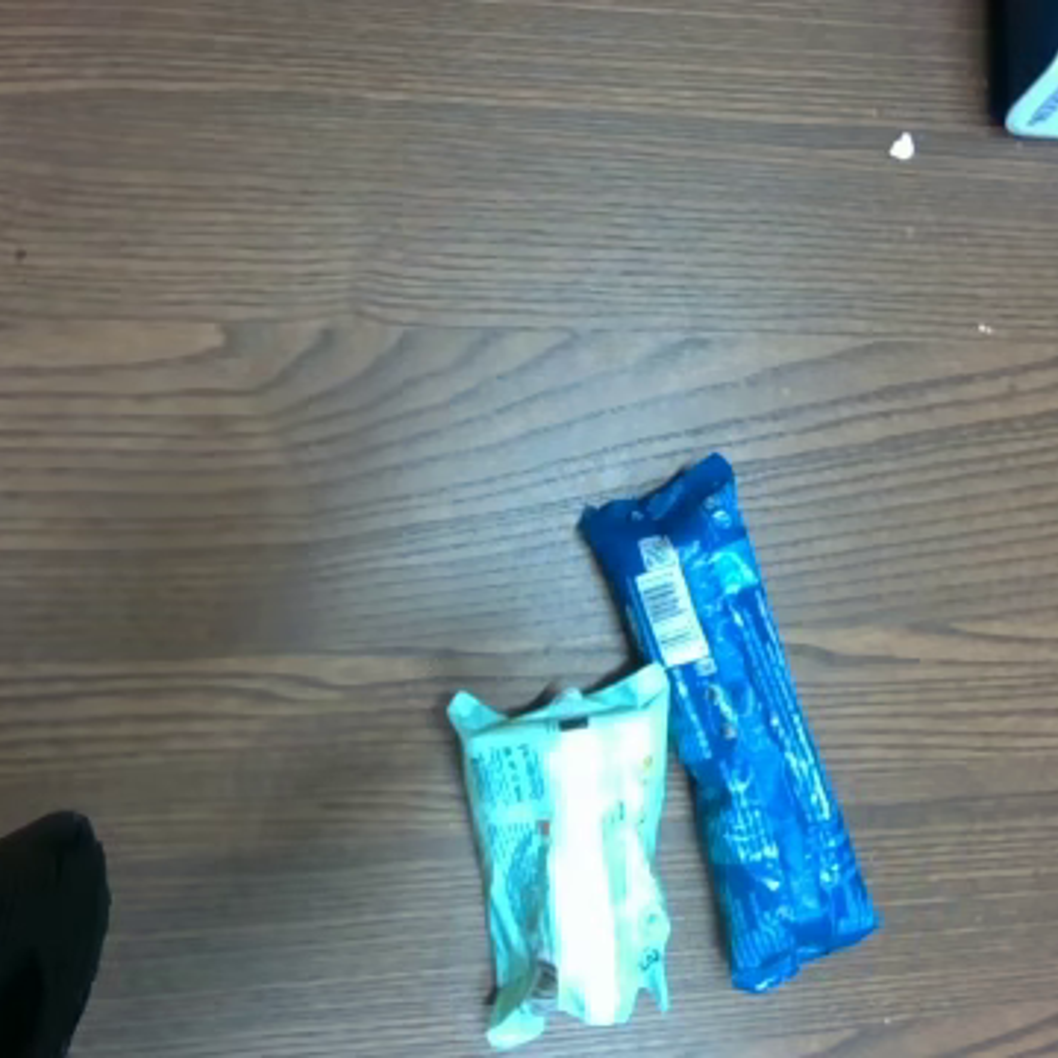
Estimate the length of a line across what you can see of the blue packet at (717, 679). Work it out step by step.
True size ≈ 18.4 cm
Edge pixels: (653, 491), (811, 956)
Size in pixels = √((811 − 653)² + (956 − 491)²) = 491 px
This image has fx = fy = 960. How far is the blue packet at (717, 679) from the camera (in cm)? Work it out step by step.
Depth = focal length × true size / size in pixels = 960 × 18.4 / 491 = 36.0 cm
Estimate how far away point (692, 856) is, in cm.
37.6
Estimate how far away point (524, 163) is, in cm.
37.5
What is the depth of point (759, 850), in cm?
35.0
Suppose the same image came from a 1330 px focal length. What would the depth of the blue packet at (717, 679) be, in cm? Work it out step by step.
Depth = focal length × true size / size in pixels = 1330 × 18.4 / 491 = 49.8 cm
